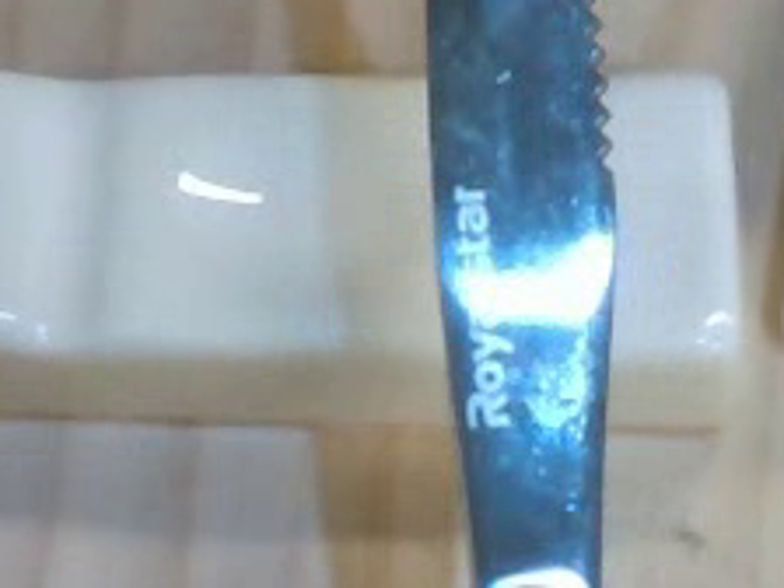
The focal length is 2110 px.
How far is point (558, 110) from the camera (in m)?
0.173
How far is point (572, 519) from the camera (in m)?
0.175
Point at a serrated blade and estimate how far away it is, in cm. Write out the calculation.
Position in the image: (516, 64)
Edge pixels: (439, 241), (610, 230)
Size in pixels = √((610 - 439)² + (241 - 230)²) = 171 px
Real size ≈ 1.4 cm
Depth = focal length × real size / size in pixels = 2110 × 1.4 / 171 = 17.3 cm
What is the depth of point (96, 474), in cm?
27.4
